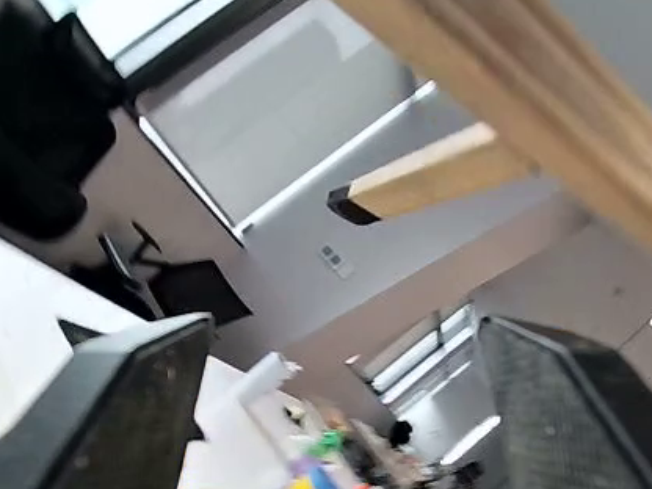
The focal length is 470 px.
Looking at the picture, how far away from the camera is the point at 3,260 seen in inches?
30.18

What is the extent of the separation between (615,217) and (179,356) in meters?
0.146

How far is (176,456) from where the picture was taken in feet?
0.264

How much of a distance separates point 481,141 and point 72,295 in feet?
2.980

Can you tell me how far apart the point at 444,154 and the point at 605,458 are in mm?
148

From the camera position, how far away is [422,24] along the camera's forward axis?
0.124 meters

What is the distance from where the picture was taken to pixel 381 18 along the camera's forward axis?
125 mm

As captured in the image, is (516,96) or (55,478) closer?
(55,478)

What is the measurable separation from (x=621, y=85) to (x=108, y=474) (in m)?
0.171

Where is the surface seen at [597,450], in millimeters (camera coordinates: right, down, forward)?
(36, 27, 59)

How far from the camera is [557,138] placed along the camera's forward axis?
142 mm

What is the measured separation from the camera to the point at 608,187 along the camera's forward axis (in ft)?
0.495

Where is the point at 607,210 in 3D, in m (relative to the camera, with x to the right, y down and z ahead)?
(0.092, -0.011, 0.158)

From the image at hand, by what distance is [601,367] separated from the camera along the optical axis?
0.223 feet

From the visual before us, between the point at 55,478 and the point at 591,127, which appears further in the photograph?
the point at 591,127

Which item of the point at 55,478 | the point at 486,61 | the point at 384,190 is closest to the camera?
the point at 55,478

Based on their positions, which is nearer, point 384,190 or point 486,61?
point 486,61

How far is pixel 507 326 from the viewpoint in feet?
0.287

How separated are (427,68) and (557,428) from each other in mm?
98

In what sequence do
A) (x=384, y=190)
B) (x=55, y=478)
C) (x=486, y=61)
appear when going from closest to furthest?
(x=55, y=478), (x=486, y=61), (x=384, y=190)

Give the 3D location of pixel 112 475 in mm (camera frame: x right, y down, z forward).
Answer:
(-29, 32, 62)

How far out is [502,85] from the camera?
13.3 cm

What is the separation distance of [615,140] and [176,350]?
141 mm
